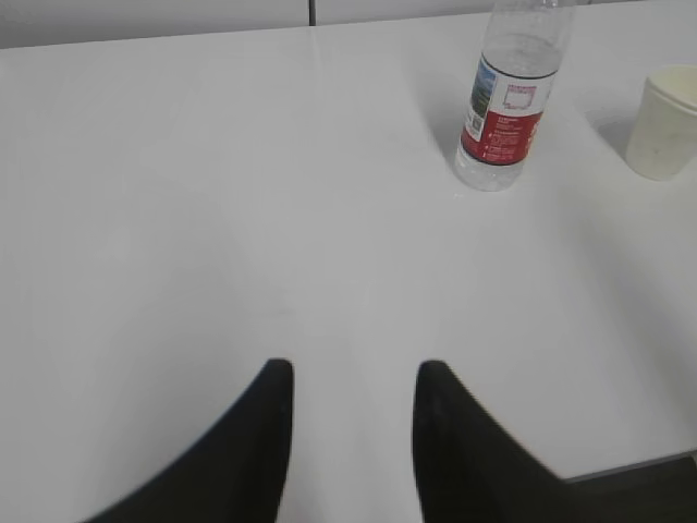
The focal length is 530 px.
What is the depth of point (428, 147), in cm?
52.7
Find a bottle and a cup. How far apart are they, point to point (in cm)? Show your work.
Bottle: at (526, 38), depth ≈ 38.7 cm
Cup: at (661, 146), depth ≈ 47.6 cm
Difference in the image plane ≈ 16.0 cm
Depth difference = 47.6 − 38.7 = 8.9 cm
Distance = √(difference in the image plane² + depth difference²) = √(16.0² + 8.9²) = 18.3 cm
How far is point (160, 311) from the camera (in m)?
0.401
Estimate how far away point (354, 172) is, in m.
0.503
